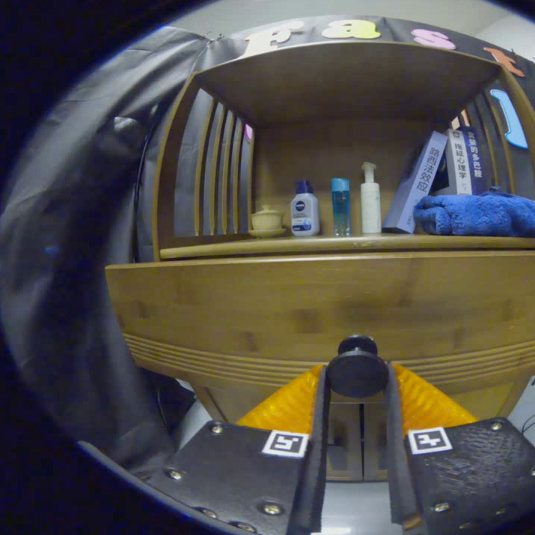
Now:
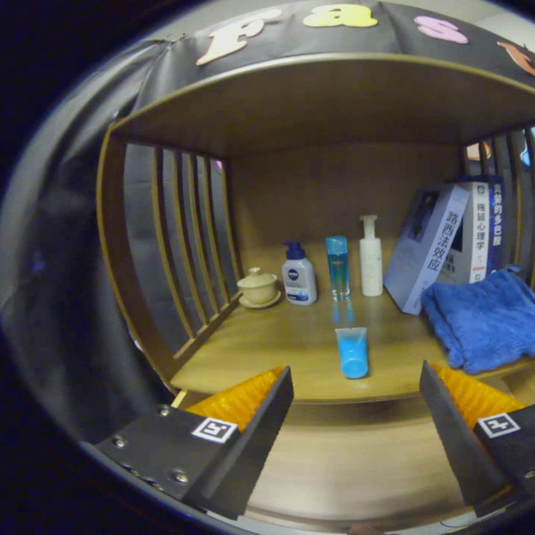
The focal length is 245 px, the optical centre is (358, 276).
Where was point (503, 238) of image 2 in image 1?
[484, 173]
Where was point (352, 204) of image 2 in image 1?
[356, 164]
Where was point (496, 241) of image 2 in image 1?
[477, 173]
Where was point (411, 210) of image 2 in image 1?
[406, 165]
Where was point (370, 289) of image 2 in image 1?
[368, 226]
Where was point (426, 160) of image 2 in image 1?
[418, 132]
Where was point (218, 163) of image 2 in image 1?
[250, 129]
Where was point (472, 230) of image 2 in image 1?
[453, 164]
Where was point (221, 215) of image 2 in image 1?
[245, 167]
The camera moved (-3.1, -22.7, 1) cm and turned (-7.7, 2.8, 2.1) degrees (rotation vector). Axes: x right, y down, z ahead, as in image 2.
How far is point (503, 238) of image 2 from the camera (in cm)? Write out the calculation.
In image 1: (484, 173)
Lens distortion: too large to triangulate
Depth ≈ 36.9 cm
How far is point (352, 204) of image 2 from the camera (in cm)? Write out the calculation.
In image 1: (356, 164)
Lens distortion: too large to triangulate
Depth ≈ 50.3 cm
